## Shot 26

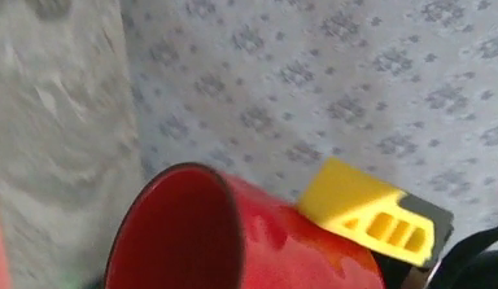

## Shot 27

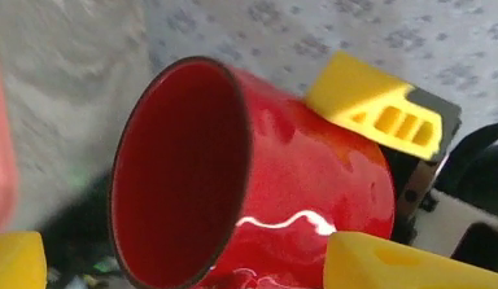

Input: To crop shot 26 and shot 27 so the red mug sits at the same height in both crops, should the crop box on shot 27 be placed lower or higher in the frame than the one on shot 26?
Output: higher
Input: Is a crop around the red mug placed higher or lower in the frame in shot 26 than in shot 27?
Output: lower
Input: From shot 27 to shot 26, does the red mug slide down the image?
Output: yes
